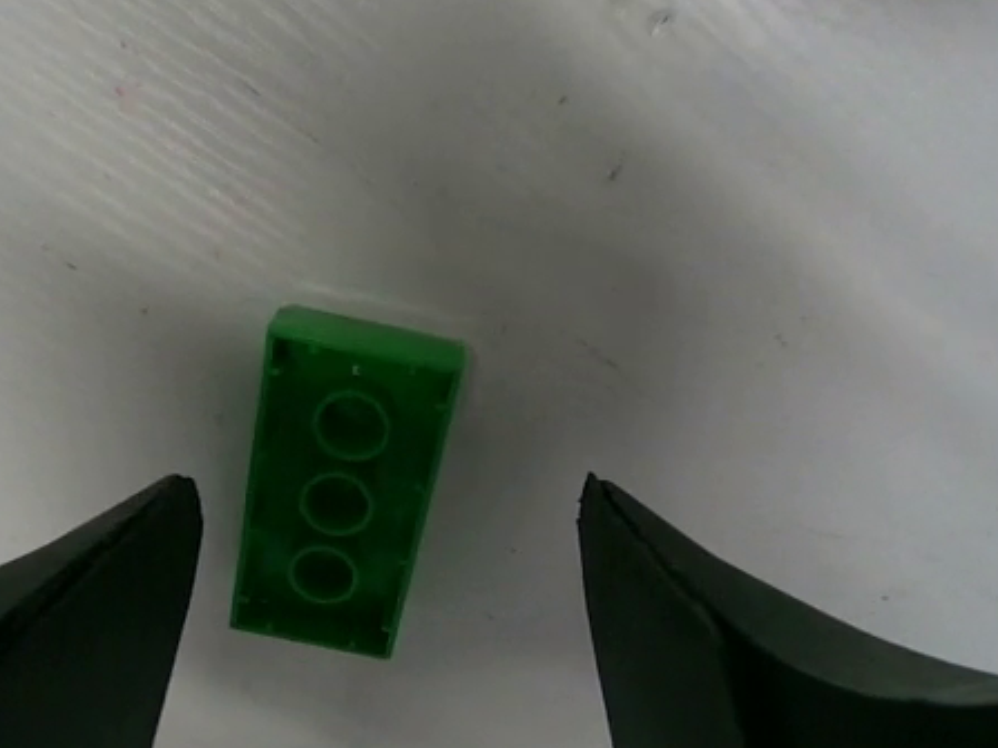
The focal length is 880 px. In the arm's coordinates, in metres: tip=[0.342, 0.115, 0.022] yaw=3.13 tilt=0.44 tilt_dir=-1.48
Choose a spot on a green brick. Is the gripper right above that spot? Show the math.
Green brick: pixel (347, 478)
Where the gripper would land: (389, 490)
Offset right in the picture ≈ -0.007 m
Offset up in the picture ≈ 0.002 m
Picture right, in the arm's axes = (cos(yaw), sin(yaw)) = (cos(3.13), sin(3.13)) = (-1.000, 0.012)
Picture up, in the arm's axes = (-sin(yaw), cos(yaw)) = (-0.012, -1.000)
Move = offset right × picture right + offset up × picture up = -0.007 × (-1.000, 0.012) + 0.002 × (-0.012, -1.000) = (0.007, -0.002) m
Target = tip + move = (0.342, 0.115) + (0.007, -0.002) = (0.349, 0.113) m
Length of the move = √(0.007² + (-0.002)²) = 0.007 m
Lined up (within 0.02 m)? 0.007 < 0.02, so yes
